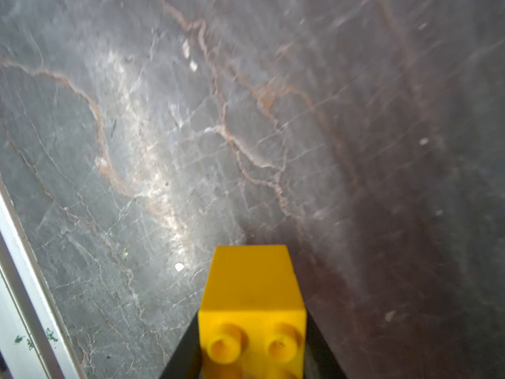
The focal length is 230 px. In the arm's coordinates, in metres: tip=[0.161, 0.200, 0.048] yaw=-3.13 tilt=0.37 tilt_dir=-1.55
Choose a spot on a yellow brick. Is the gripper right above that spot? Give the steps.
Yellow brick: pixel (251, 316)
Where the gripper would land: (244, 320)
Error right in the picture ~ 0.002 m
Error up in the picture ~ 0.018 m
Picture right, in the arm's axes = (cos(yaw), sin(yaw)) = (cos(-3.13), sin(-3.13)) = (-1.000, -0.012)
Picture up, in the arm's axes = (-sin(yaw), cos(yaw)) = (0.012, -1.000)
Move = error right * picture right + error up * picture up = 0.002 * (-1.000, -0.012) + 0.018 * (0.012, -1.000) = (-0.002, -0.018) m
Target = tip + move = (0.161, 0.200) + (-0.002, -0.018) = (0.159, 0.182) m
Distance to move = sqrt((-0.002)**2 + (-0.018)**2) = 0.018 m
Lined up (within 0.02 m)? 0.018 < 0.02, so yes
